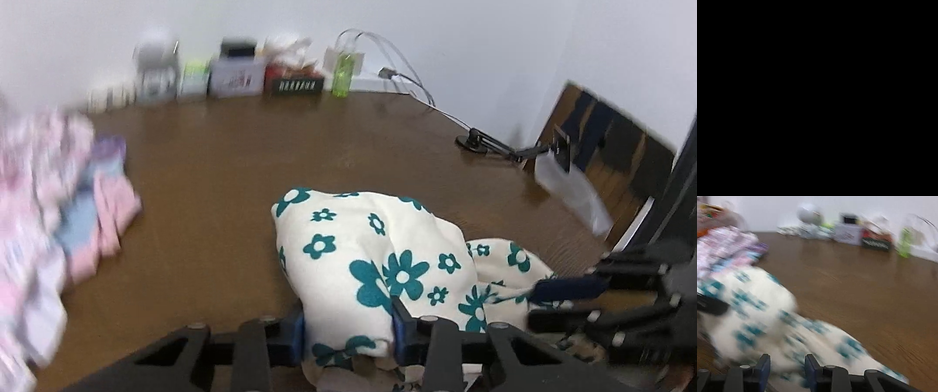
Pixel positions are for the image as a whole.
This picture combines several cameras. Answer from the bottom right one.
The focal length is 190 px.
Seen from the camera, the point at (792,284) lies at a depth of 43 centimeters.
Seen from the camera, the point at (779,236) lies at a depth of 73 centimeters.
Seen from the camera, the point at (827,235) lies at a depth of 68 centimeters.
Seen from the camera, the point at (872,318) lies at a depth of 34 centimeters.
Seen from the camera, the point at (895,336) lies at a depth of 30 centimeters.
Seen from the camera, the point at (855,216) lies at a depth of 64 centimeters.
